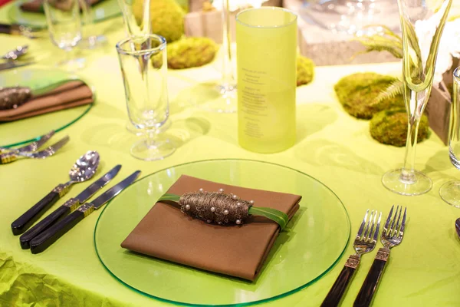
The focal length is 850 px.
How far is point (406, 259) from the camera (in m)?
0.97
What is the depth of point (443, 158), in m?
1.17
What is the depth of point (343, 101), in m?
1.32
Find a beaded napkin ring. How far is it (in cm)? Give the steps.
Position in the image: (222, 207)
Edges: (159, 198), (288, 218)
Apparent size = √((288 - 159)² + (218 - 198)²) = 131 px
Actual size ≈ 15.1 cm
Depth = focal length × actual size / apparent size = 850 × 15.1 / 131 = 98.0 cm
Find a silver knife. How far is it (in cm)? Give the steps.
Position in the image: (77, 216)
Edges: (31, 249), (139, 172)
Apparent size = √((139 - 31)² + (249 - 172)²) = 133 px
Actual size ≈ 16.3 cm
Depth = focal length × actual size / apparent size = 850 × 16.3 / 133 = 104.2 cm
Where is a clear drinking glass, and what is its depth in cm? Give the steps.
Position in the image: (146, 93)
Edges: (139, 36), (153, 159)
Apparent size = √((153 - 139)² + (159 - 36)²) = 124 px
Actual size ≈ 17.1 cm
Depth = focal length × actual size / apparent size = 850 × 17.1 / 124 = 117.2 cm
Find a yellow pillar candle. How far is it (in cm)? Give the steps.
Position in the image: (267, 79)
Edges: (267, 7), (267, 151)
Apparent size = 151 - 7 = 144 px
Actual size ≈ 19.7 cm
Depth = focal length × actual size / apparent size = 850 × 19.7 / 144 = 116.3 cm
